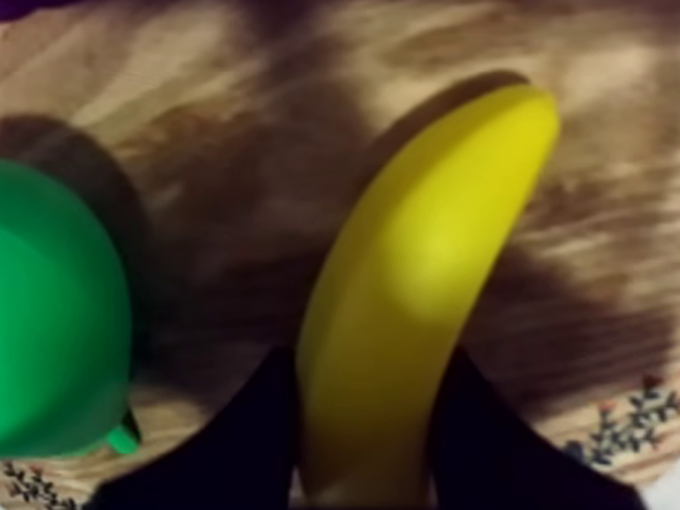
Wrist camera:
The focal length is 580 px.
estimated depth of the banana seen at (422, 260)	97 mm
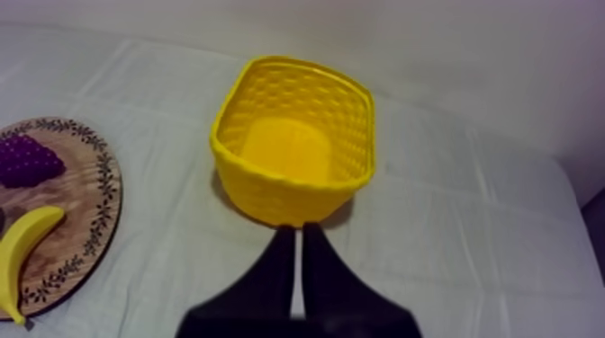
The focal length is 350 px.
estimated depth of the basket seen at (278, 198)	356 mm
